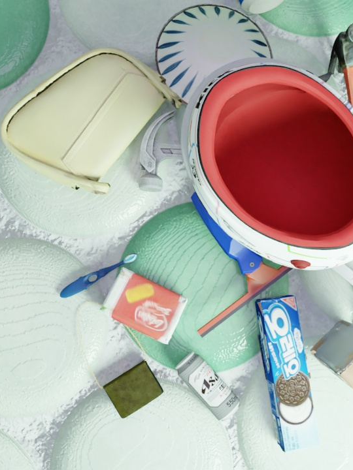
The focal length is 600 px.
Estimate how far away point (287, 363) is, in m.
0.872
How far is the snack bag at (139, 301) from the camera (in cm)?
90.4
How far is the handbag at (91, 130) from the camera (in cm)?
90.1
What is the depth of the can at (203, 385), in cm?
89.8
